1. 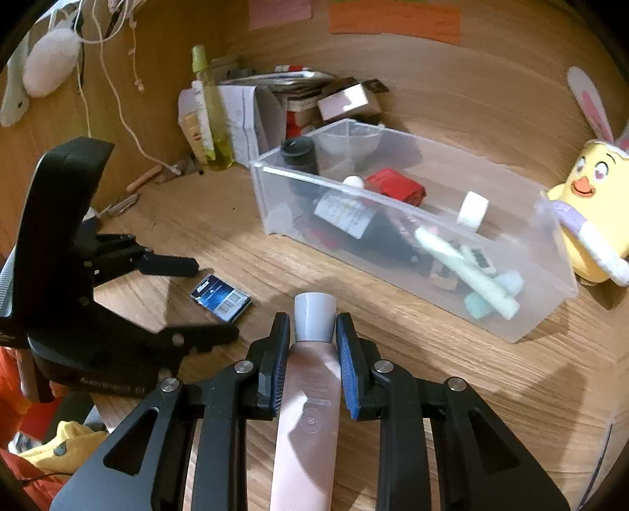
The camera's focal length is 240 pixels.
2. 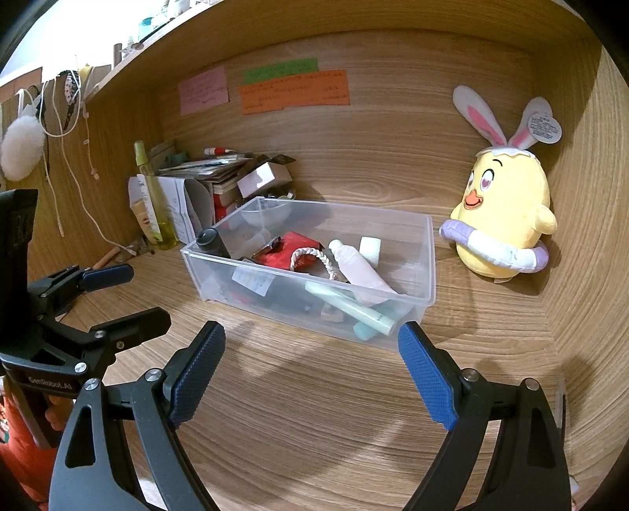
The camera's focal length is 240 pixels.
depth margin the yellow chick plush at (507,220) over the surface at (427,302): 4.0 centimetres
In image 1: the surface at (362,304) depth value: 17.8 centimetres
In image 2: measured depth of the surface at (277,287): 22.0 centimetres
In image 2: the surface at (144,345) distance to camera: 23.2 centimetres
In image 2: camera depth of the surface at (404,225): 29.8 centimetres
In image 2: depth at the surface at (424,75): 25.9 centimetres
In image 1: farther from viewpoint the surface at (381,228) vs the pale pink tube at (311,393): The surface at (381,228)
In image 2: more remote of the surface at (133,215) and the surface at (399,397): The surface at (133,215)
